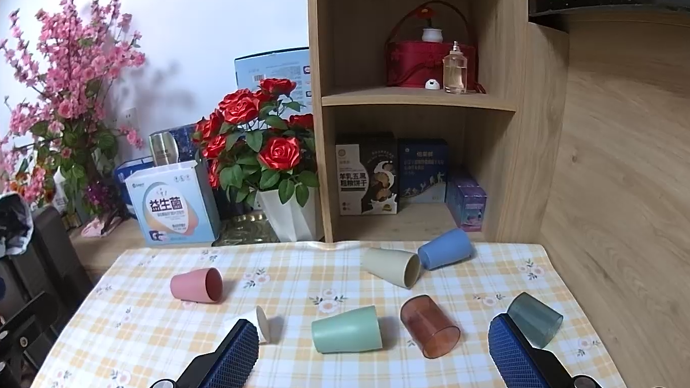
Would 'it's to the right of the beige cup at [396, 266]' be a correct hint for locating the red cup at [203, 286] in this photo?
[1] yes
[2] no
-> [2] no
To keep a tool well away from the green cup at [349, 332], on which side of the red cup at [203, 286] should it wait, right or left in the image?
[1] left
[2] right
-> [1] left
